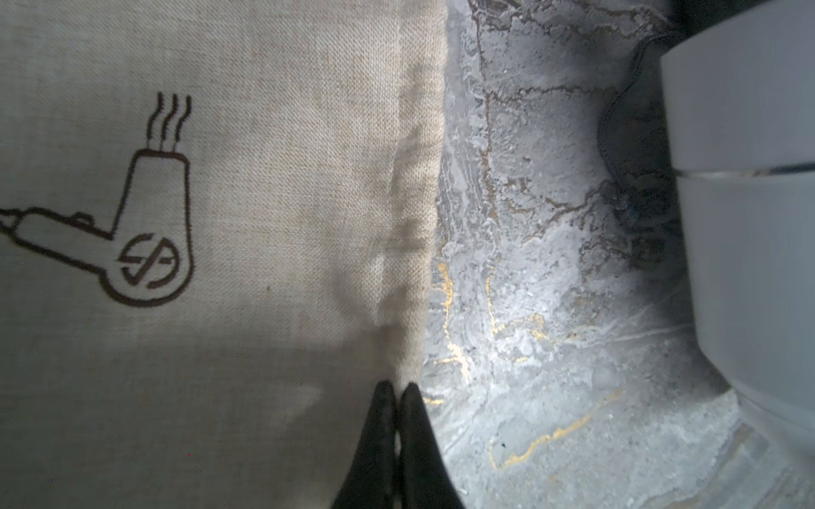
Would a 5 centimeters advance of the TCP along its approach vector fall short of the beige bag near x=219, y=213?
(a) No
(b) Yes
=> a
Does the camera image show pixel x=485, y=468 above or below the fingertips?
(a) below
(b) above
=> a
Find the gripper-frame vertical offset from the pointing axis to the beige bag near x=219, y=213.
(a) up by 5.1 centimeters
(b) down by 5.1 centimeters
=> a
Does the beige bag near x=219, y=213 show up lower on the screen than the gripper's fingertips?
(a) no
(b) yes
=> a
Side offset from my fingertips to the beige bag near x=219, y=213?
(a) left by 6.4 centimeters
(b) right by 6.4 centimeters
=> a
